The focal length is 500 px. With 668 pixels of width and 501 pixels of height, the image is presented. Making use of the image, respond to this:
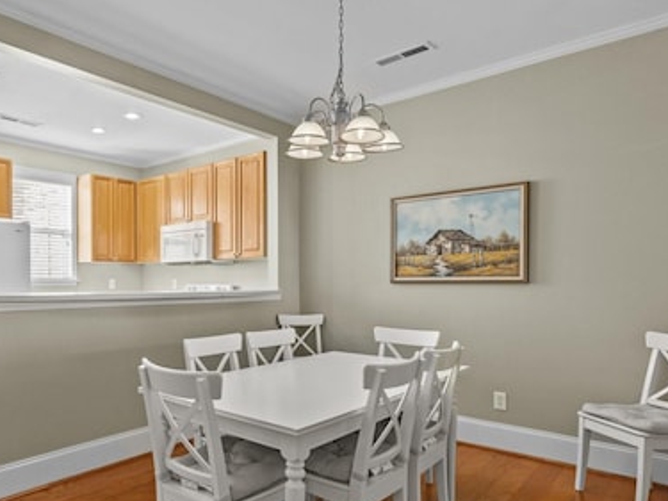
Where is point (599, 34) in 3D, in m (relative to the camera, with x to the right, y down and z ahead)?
(1.55, -1.28, 3.47)

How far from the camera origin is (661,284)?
3247mm

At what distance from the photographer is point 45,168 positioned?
16.9 ft

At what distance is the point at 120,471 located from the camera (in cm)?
289

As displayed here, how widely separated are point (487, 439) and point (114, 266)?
4.55 meters

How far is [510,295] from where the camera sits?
3.70 meters

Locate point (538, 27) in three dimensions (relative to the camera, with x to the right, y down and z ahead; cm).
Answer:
(117, -130, 334)

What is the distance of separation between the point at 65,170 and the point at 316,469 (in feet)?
16.0

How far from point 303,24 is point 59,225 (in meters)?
3.85

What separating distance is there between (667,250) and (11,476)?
12.9 ft

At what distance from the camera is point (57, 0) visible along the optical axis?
2.61 metres

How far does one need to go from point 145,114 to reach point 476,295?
3.17 m

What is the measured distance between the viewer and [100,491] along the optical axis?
2.59 metres

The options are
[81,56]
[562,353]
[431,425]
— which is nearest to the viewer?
[431,425]

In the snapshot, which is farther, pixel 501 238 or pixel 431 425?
pixel 501 238

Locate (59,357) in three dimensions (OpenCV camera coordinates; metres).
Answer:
(-1.67, 0.65, 2.76)

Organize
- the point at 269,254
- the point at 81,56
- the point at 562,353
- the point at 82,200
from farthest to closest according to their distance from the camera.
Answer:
the point at 82,200, the point at 269,254, the point at 562,353, the point at 81,56

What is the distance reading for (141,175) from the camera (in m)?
6.16

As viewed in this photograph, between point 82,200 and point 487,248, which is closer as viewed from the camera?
point 487,248

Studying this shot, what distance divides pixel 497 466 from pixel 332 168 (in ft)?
8.71

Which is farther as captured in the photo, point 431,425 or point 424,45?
point 424,45

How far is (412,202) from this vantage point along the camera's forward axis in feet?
13.4

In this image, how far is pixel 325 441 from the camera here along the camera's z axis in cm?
177
